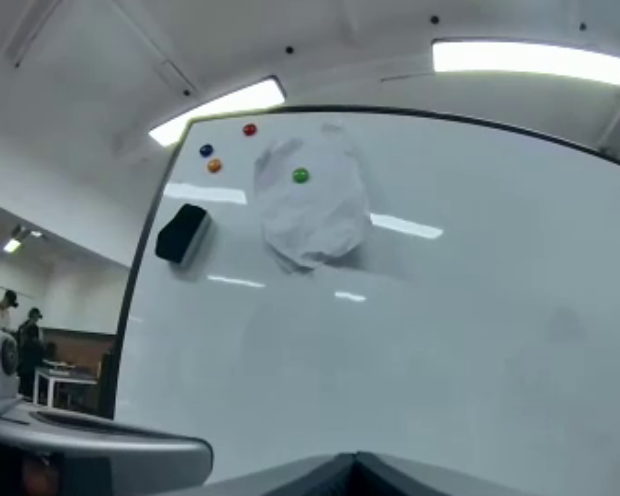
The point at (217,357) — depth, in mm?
Around 425 millimeters
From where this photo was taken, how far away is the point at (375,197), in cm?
Around 51.2 centimeters
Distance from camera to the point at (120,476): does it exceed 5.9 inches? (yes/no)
No
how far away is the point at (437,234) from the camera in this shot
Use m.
Around 0.461 meters
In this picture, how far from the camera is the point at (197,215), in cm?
Around 52.0 centimeters
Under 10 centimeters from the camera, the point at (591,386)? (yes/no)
No
